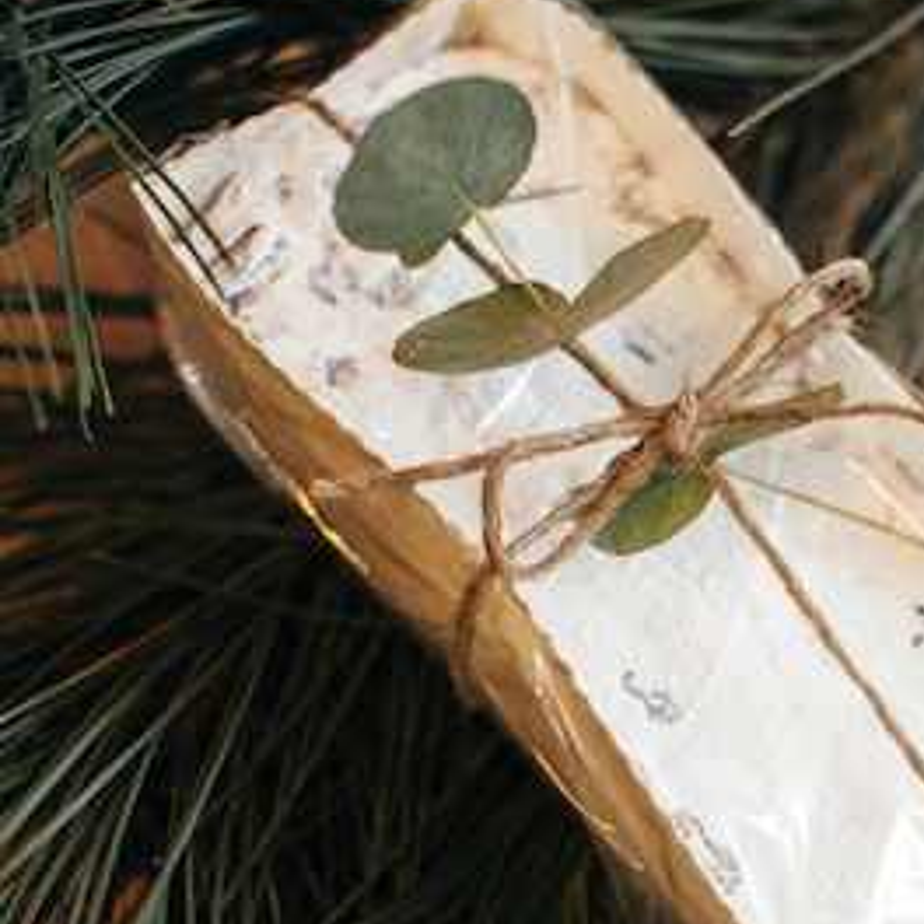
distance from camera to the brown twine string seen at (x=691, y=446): 63.2 centimetres
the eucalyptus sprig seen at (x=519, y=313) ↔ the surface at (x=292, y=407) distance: 4.9 centimetres
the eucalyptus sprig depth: 62.9 centimetres
